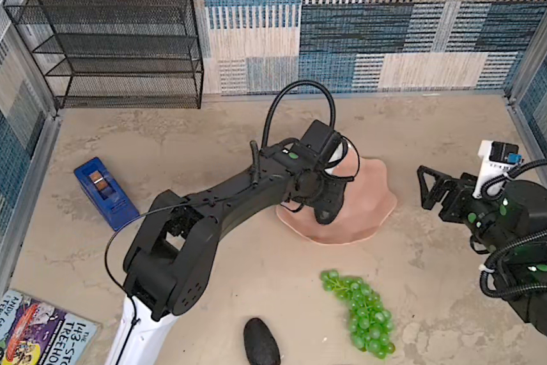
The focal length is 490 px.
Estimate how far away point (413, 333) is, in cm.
86.5
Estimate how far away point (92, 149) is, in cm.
113.8
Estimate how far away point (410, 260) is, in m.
0.953
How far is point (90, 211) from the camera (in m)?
1.029
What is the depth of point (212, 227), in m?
0.563
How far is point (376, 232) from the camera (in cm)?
91.1
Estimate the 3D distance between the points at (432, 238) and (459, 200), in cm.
26.1
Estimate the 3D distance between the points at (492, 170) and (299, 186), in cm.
29.6
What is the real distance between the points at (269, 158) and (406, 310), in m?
0.413
